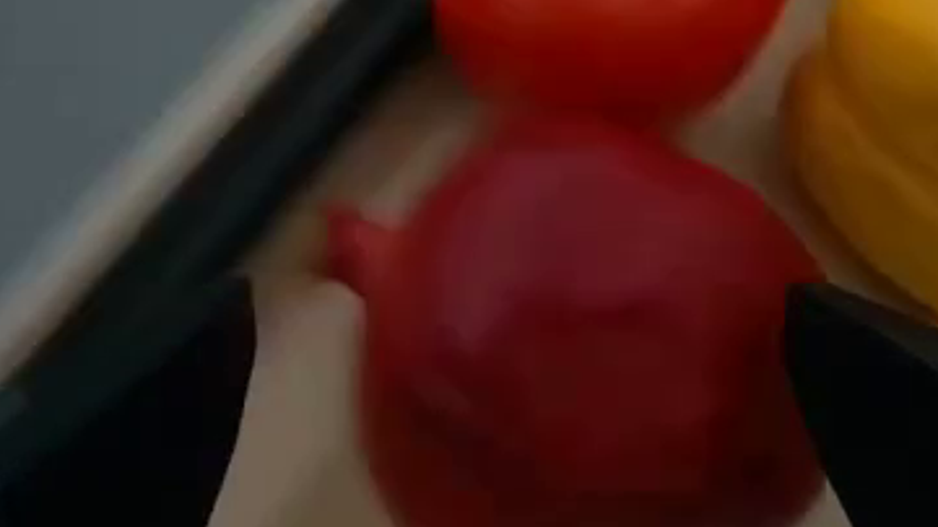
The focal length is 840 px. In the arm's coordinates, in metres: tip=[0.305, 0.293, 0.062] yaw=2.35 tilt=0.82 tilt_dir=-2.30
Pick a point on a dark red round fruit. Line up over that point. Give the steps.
Dark red round fruit: at (591, 362)
Where the gripper would land: (536, 323)
Error right in the picture ≈ 0.007 m
Error up in the picture ≈ -0.006 m
Picture right, in the arm's axes = (cos(yaw), sin(yaw)) = (cos(2.35), sin(2.35)) = (-0.703, 0.711)
Picture up, in the arm's axes = (-sin(yaw), cos(yaw)) = (-0.711, -0.703)
Move = error right · picture right + error up · picture up = 0.007 · (-0.703, 0.711) + (-0.006) · (-0.711, -0.703) = (-0.001, 0.009) m
New position = tip + move = (0.305, 0.293) + (-0.001, 0.009) = (0.304, 0.302) m
Length of the move = √((-0.001)² + 0.009²) = 0.009 m
Lined up to begin with (within 0.02 m)? 0.009 < 0.02, so yes
